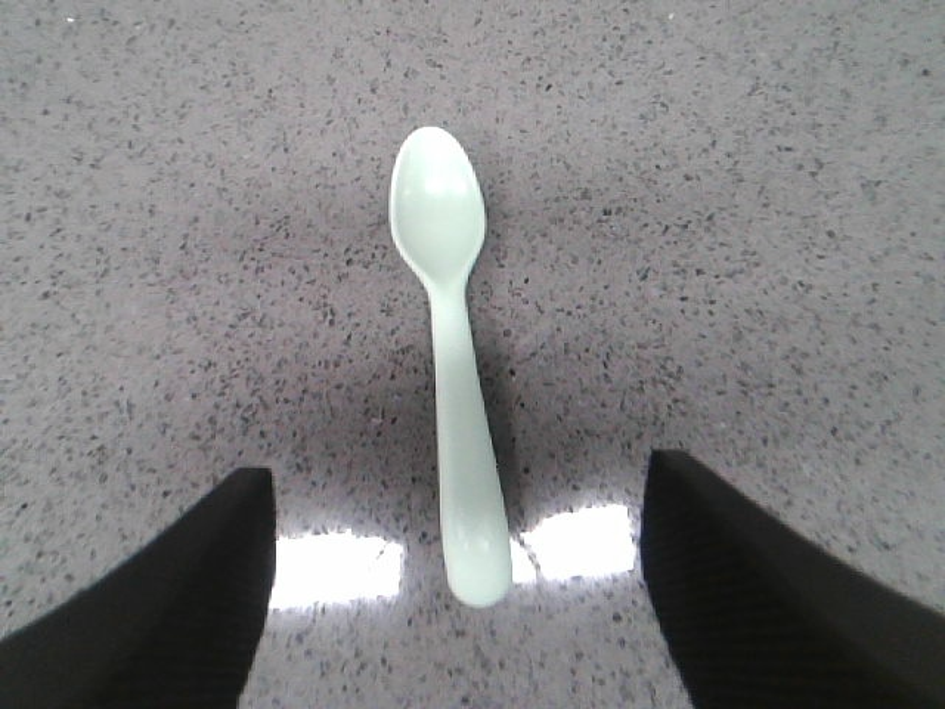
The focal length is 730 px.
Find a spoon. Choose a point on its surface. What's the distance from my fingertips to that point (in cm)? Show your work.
Where the fingertips would meet: at (456, 508), depth ≈ 12.0 cm
Spoon: at (451, 356), depth ≈ 24.2 cm
Ahead = object depth - fingertip depth = 24.2 - 12.0 = 12.2 cm
Right of the fingertips ≈ -0.2 cm
Down from the fingertips ≈ -2.0 cm
Straight-line distance = √(ahead² + right² + down²) = √(12.2² + (-0.2)² + (-2.0)²) = 12.4 cm
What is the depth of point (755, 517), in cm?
9.7
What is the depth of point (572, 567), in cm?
24.5
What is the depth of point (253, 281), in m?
0.26
